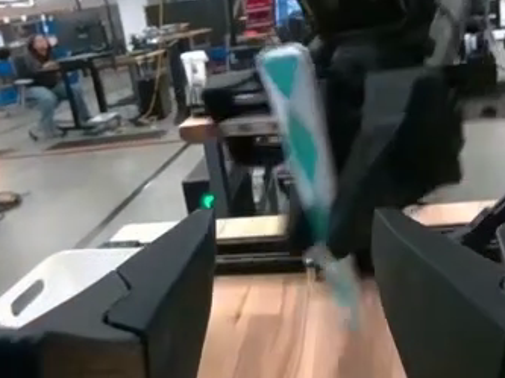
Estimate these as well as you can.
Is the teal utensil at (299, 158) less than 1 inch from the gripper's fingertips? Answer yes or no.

no

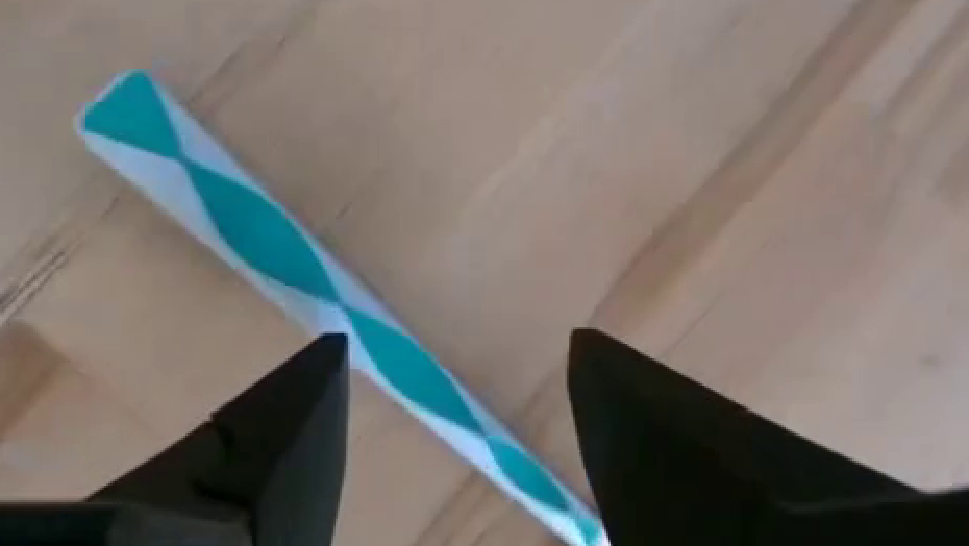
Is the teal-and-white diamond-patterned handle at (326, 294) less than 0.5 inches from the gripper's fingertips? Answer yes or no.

no

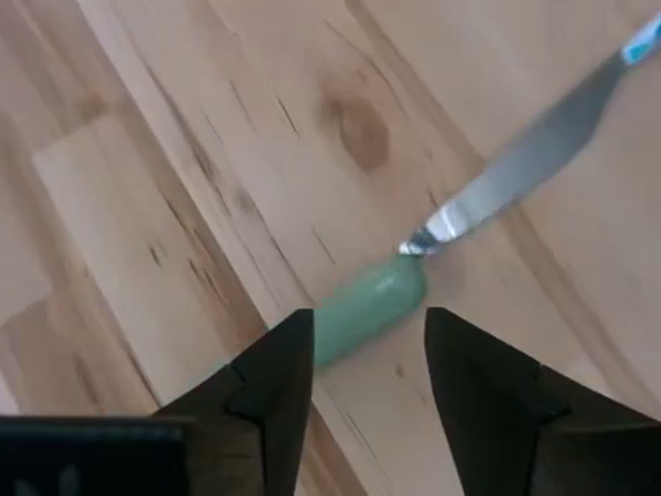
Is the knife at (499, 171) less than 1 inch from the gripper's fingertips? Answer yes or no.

no

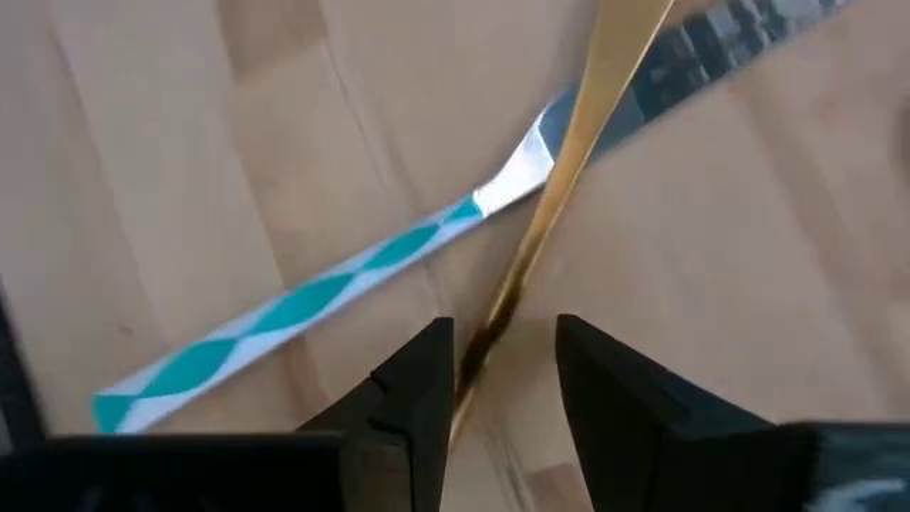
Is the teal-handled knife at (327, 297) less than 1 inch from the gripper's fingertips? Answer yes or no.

no

